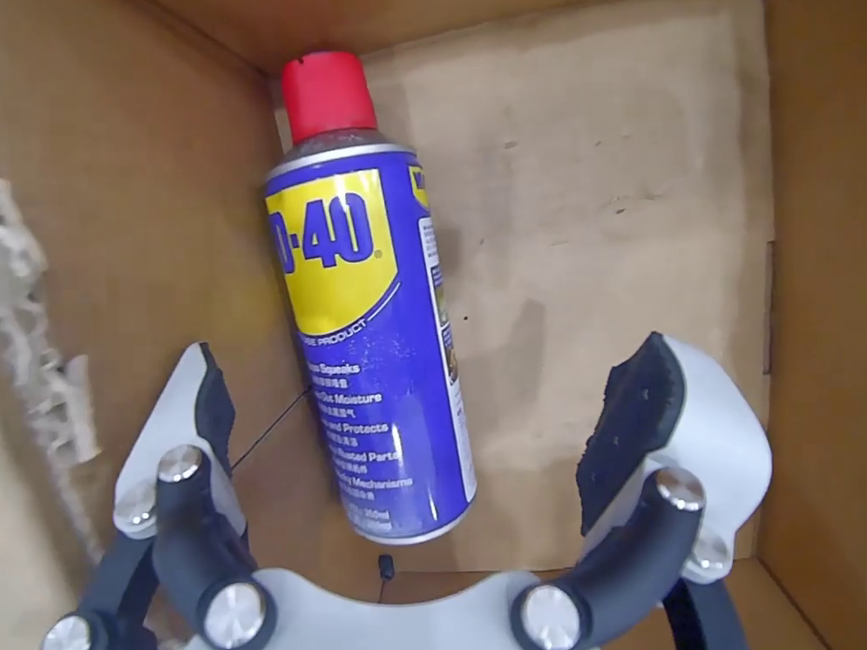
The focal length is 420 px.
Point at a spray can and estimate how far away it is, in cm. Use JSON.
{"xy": [346, 193], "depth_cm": 14.6}
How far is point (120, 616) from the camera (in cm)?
6.9
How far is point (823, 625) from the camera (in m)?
0.17
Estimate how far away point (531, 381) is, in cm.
22.0
